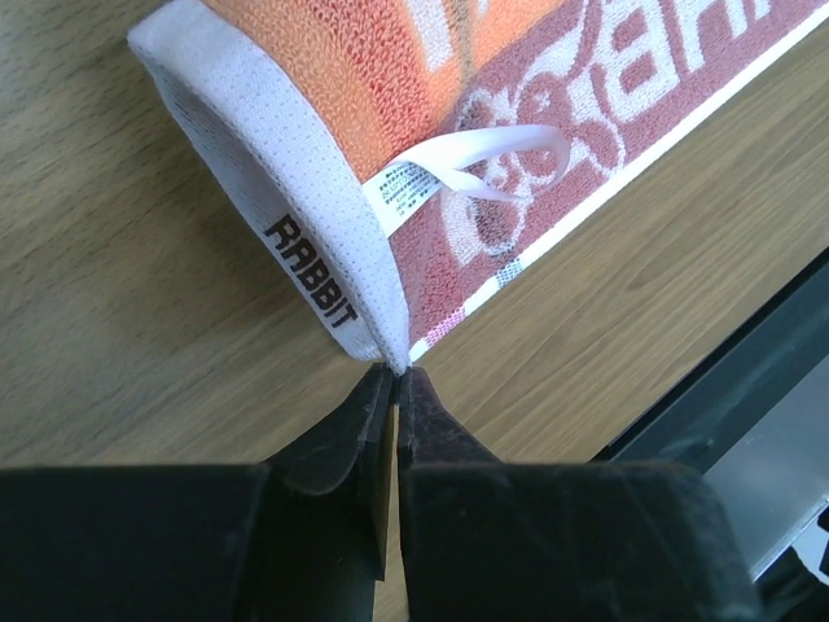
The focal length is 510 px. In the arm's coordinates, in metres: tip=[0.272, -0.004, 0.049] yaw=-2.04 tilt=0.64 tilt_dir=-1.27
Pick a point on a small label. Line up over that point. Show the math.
Small label: pixel (402, 187)
Spot straight below the gripper: (365, 338)
Gap right in the picture ≈ 0.013 m
Gap up in the picture ≈ 0.049 m
Picture right, in the arm's axes = (cos(yaw), sin(yaw)) = (cos(-2.04), sin(-2.04)) = (-0.452, -0.892)
Picture up, in the arm's axes = (-sin(yaw), cos(yaw)) = (0.892, -0.452)
Move = gap right × picture right + gap up × picture up = 0.013 × (-0.452, -0.892) + 0.049 × (0.892, -0.452) = (0.038, -0.034) m
Target = tip + move = (0.272, -0.004) + (0.038, -0.034) = (0.310, -0.038) m
Length of the move = √(0.038² + (-0.034)²) = 0.051 m
Lined up before moving (within 0.02 m)? 0.051 ≥ 0.02, so no
